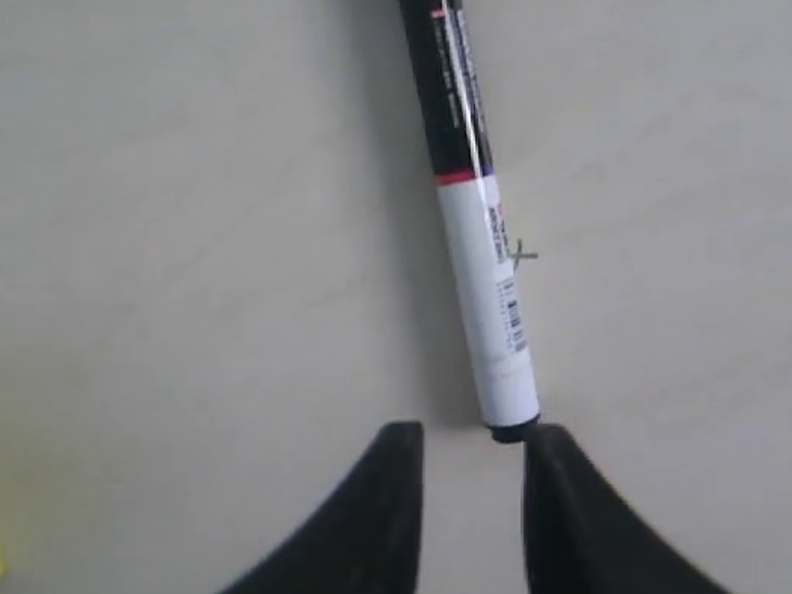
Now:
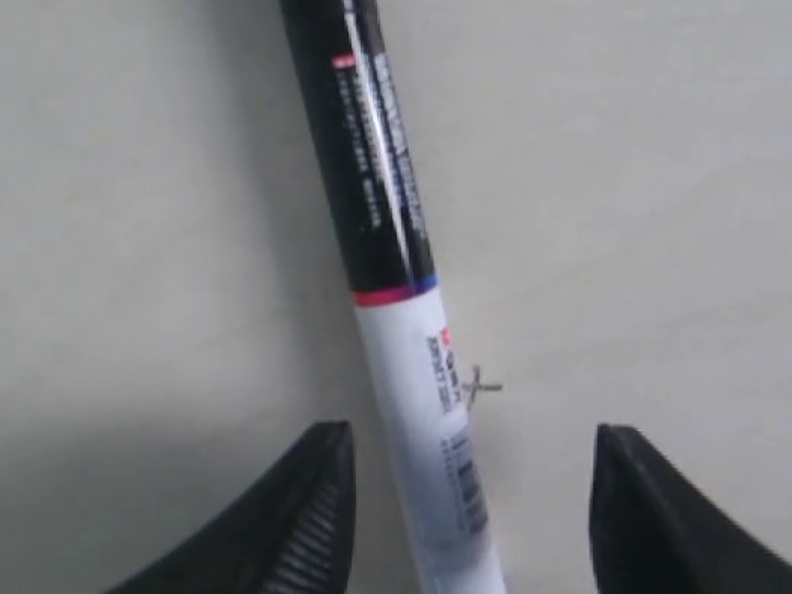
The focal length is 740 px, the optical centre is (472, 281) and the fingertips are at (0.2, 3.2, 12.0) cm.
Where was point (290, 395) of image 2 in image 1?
[387, 260]
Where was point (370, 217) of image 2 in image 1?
[452, 120]
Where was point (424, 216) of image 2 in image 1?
[486, 123]
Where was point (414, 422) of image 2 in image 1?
[476, 269]
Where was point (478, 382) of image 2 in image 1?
[521, 252]
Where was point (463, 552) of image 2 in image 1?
[510, 365]
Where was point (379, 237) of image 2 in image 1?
[456, 135]
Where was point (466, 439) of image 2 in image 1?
[513, 284]
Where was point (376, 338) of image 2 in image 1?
[451, 208]
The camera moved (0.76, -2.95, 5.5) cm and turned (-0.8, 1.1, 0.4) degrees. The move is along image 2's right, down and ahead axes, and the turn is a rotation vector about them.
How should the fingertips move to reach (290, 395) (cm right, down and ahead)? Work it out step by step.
Match in image 1: (387, 260)
Lens distortion: small
Corrected for the turn = (387, 260) rotated by (0.8, -1.1, -0.4) degrees = (372, 250)
Shift in y = 250 - 395 = -145 px
Pixels from centre = 250 - 281 = -31 px
Depth = (focal length · move down - pixels from centre · move ahead) / shift = (740 · (-2.95) - (-31) · 5.5) / (-145) = (-2183 - (-170.5)) / (-145) = -2012.5 / (-145) = 13.9 cm
Right of the camera = (x - centre x) · depth / focal length = (290 - 472) · 13.9 / 740 = -3.4 cm
Down from the camera = (y - centre y) · depth / focal length = (395 - 281) · 13.9 / 740 = 2.1 cm
Offset = (right, down, depth) - fingertips = (-3.4, 2.1, 13.9) - (0.2, 3.2, 12.0) = (-3.6, -1.1, 1.9) cm
Between the fingers? no
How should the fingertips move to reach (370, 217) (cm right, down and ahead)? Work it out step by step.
Match in image 1: (452, 120)
Lens distortion: small
Corrected for the turn = (452, 120) rotated by (0.8, -1.1, -0.4) degrees = (437, 109)
Shift in y = 109 - 217 = -108 px
Pixels from centre = 109 - 281 = -172 px
Depth = (focal length · move down - pixels from centre · move ahead) / shift = (740 · (-2.95) - (-172) · 5.5) / (-108) = (-2183 - (-946)) / (-108) = -1237 / (-108) = 11.5 cm
Right of the camera = (x - centre x) · depth / focal length = (370 - 472) · 11.5 / 740 = -1.6 cm
Down from the camera = (y - centre y) · depth / focal length = (217 - 281) · 11.5 / 740 = -1.0 cm
Offset = (right, down, depth) - fingertips = (-1.6, -1.0, 11.5) - (0.2, 3.2, 12.0) = (-1.8, -4.2, -0.5) cm
Between the fingers? no
